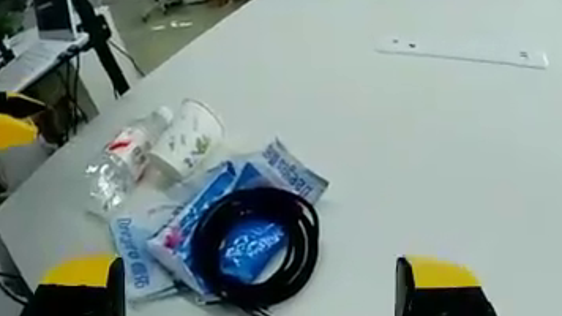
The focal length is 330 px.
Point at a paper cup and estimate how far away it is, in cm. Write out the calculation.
Pixel: (194, 130)
Edges: (167, 173), (209, 110)
Span in the image = √((209 - 167)² + (173 - 110)²) = 76 px
Real span ≈ 8.7 cm
Depth = focal length × real span / span in the image = 330 × 8.7 / 76 = 37.8 cm
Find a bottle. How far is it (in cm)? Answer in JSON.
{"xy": [114, 173], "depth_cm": 38.6}
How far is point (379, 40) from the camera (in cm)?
54.2
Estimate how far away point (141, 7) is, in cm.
454.5
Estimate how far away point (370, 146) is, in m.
0.349
